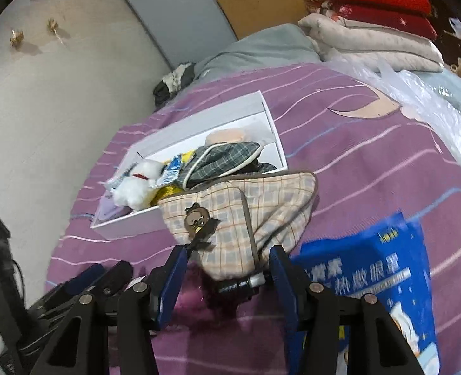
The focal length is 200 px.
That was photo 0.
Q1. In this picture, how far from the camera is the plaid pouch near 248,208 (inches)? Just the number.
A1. 5.0

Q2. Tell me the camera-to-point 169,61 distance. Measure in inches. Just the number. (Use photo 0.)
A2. 37.3

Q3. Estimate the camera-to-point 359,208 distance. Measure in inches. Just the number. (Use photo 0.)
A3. 4.9

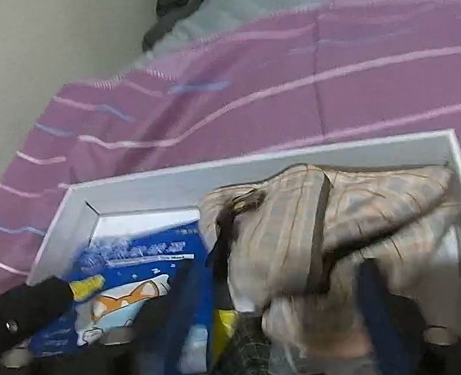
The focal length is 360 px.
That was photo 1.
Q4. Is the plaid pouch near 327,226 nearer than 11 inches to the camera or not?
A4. Yes

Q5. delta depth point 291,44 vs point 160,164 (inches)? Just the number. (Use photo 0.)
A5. 13.0

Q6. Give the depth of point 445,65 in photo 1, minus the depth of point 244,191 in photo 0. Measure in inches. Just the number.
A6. 2.0

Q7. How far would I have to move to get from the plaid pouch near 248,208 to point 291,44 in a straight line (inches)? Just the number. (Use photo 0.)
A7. 29.0

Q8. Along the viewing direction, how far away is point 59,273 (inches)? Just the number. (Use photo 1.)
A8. 9.4

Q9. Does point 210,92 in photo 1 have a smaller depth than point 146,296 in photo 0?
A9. No

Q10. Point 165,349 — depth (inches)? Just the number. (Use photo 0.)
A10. 4.1

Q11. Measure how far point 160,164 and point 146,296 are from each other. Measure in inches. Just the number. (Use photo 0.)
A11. 7.4

